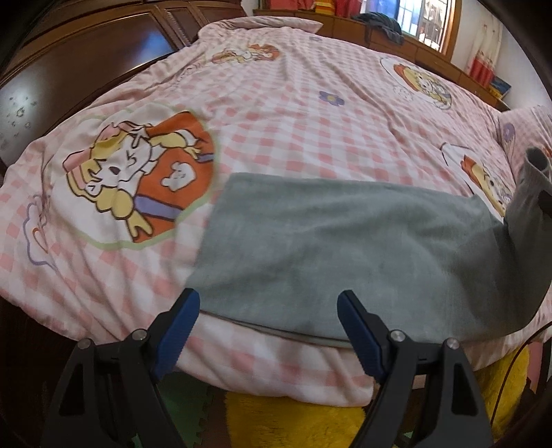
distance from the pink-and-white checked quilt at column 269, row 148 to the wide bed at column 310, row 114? 13.4cm.
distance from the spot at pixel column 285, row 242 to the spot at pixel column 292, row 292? 4.1cm.
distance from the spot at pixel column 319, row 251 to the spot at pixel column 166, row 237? 13.5cm.
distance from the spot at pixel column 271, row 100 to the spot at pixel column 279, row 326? 34.8cm.
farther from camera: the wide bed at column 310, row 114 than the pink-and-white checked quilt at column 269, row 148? Yes.
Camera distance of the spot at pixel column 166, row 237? 17.7cm.
